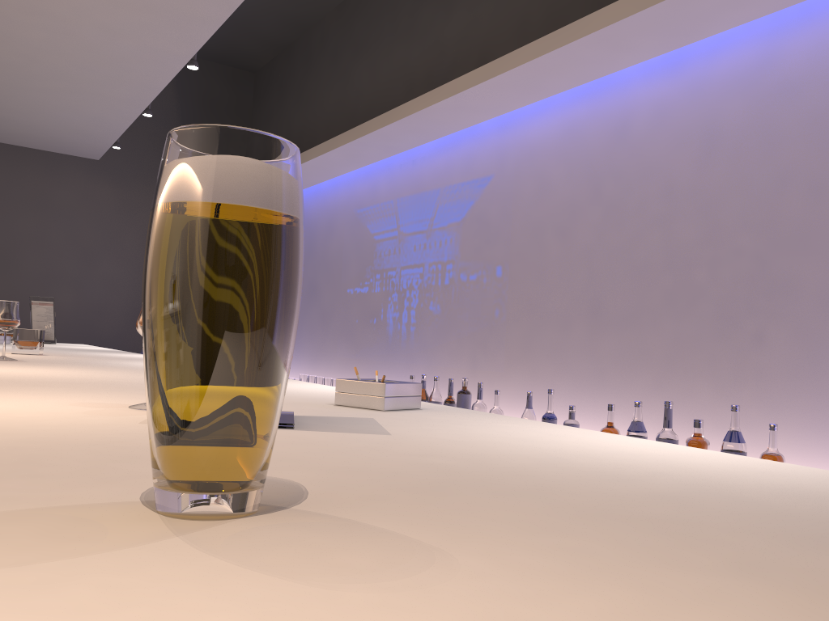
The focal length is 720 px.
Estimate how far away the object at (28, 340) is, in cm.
297.3
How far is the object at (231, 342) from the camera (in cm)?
49.1
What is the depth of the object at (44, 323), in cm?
513.9
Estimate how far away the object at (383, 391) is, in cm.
139.3
